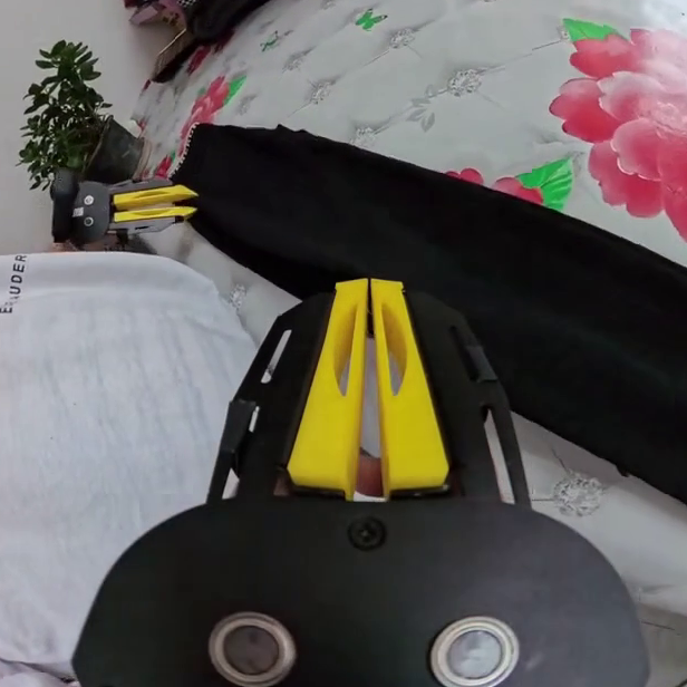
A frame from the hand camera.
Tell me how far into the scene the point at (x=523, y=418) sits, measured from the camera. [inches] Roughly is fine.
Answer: 11
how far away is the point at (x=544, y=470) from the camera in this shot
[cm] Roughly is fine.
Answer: 26
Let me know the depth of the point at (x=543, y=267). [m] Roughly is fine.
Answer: 0.27
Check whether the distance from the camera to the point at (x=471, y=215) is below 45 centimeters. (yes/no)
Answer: Yes.
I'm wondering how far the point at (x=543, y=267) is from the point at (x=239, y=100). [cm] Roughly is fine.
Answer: 82
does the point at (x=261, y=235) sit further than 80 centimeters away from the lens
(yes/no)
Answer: No.
